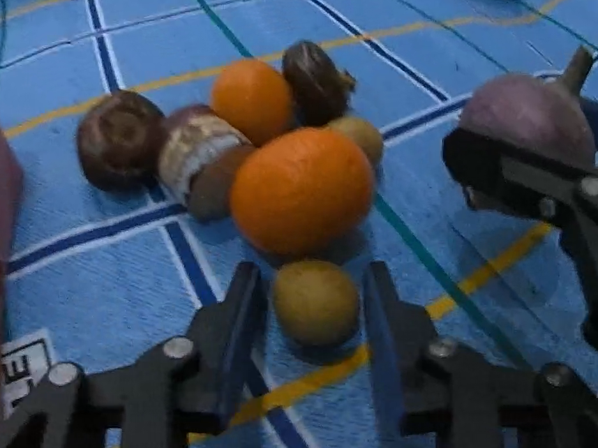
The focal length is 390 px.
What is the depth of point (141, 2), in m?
0.248
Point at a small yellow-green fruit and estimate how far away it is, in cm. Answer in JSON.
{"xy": [316, 302], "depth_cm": 10.6}
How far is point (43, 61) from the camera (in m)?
0.196
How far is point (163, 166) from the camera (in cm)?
12.8
